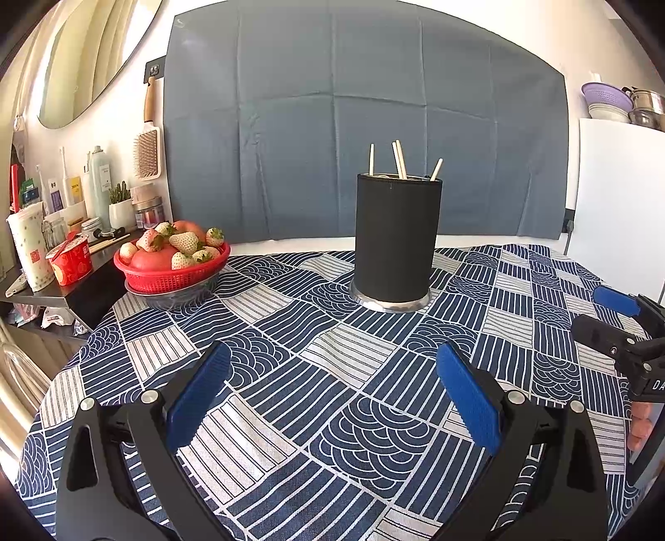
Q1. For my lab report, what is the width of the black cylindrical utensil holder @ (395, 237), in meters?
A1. about 0.099 metres

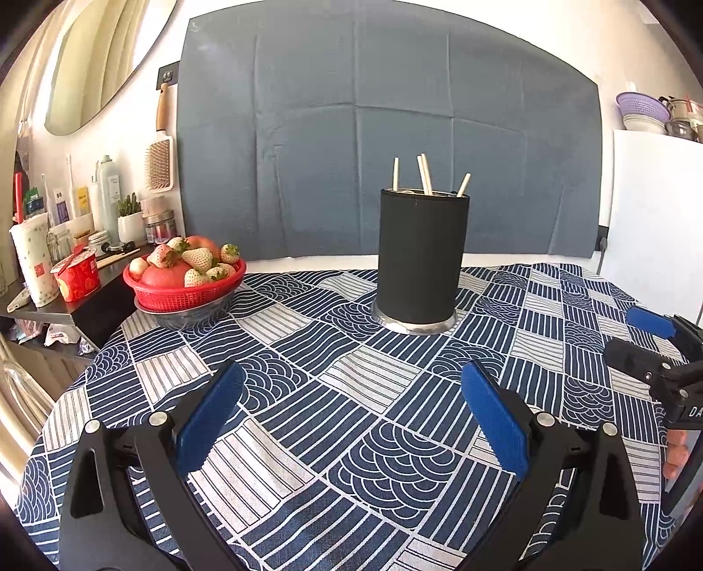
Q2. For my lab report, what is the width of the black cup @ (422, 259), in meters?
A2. about 0.098 metres

